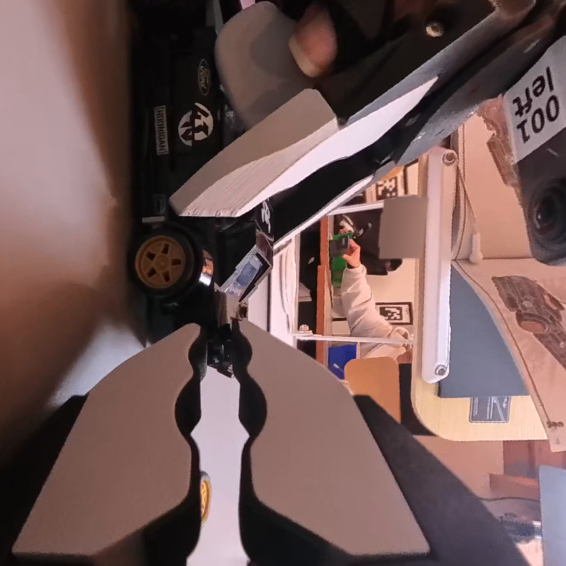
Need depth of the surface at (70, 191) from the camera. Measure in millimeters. The surface at (70, 191) sits about 112 millimeters away.
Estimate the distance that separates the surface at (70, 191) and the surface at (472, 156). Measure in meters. It's about 0.385 meters.
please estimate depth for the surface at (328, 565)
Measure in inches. I'd estimate 2.3 inches.
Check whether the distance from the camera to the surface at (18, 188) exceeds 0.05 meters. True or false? True
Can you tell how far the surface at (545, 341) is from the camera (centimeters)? That's 34.4 centimeters.
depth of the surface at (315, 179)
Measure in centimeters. 21.4 centimeters from the camera.
